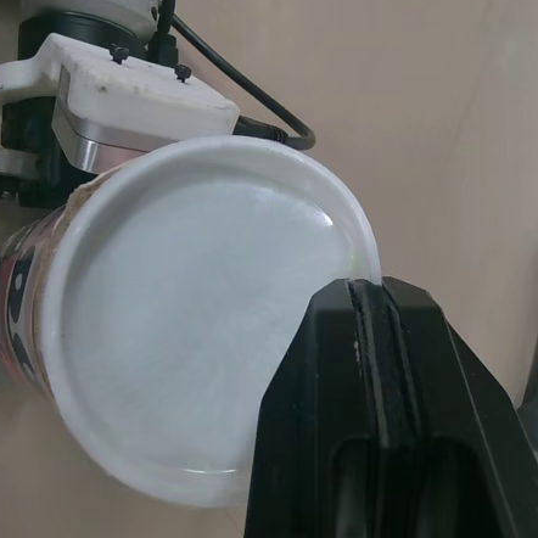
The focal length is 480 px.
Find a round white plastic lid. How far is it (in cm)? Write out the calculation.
Location: (186, 270)
Edge pixels: (96, 459), (288, 148)
Span in the image = sqrt((288 - 96)^2 + (459 - 148)^2) = 365 px
Physical span: about 6.7 cm
Distance = focal length * physical span / span in the image = 480 * 6.7 / 365 = 8.8 cm
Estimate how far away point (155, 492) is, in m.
0.084
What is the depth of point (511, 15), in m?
0.481
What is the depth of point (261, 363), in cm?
10.1
